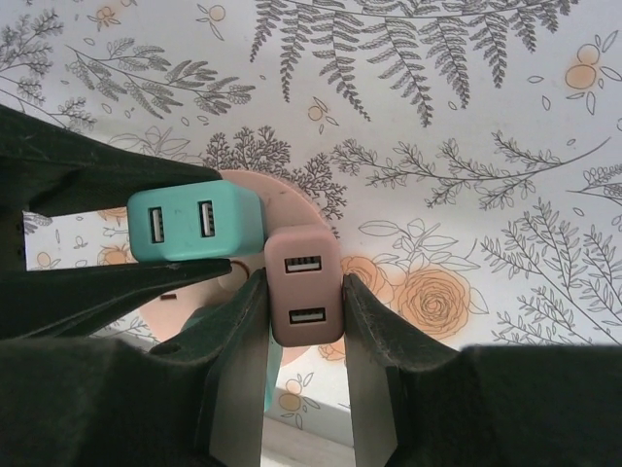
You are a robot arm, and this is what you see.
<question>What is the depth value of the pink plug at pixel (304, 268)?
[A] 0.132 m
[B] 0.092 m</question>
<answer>[A] 0.132 m</answer>
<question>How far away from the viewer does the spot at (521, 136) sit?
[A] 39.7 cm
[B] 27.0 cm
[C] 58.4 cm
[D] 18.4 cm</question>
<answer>[D] 18.4 cm</answer>
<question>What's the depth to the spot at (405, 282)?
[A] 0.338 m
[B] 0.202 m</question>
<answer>[B] 0.202 m</answer>
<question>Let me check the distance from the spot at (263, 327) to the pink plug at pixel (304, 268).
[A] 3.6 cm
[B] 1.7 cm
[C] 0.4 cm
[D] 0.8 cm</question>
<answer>[A] 3.6 cm</answer>
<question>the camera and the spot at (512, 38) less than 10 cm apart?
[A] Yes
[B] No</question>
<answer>[B] No</answer>
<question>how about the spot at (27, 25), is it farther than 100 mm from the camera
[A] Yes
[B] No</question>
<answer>[A] Yes</answer>
